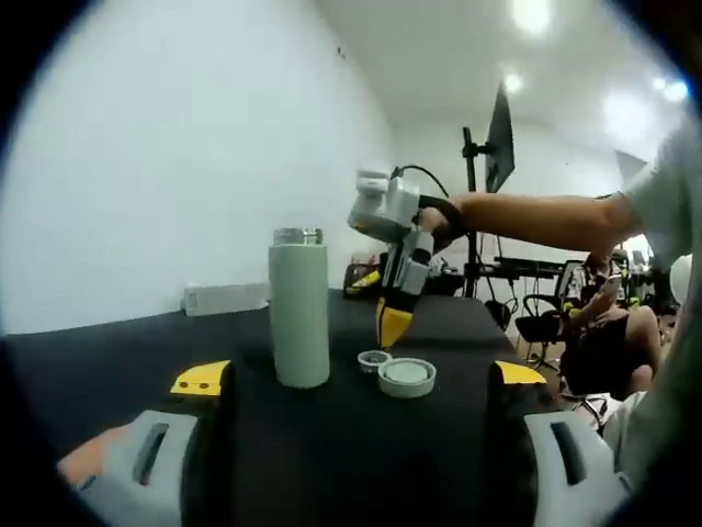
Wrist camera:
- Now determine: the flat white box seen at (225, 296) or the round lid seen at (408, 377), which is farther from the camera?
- The flat white box.
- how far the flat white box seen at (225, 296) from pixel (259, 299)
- About 8.3 centimeters.
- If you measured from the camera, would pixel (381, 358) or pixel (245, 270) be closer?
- Pixel (381, 358).
